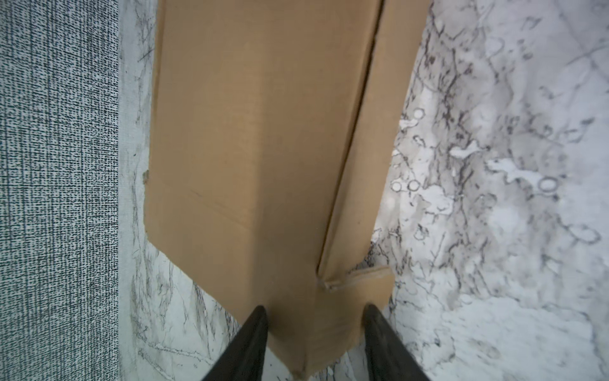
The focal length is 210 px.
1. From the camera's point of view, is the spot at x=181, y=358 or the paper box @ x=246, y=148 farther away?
The spot at x=181, y=358 is farther.
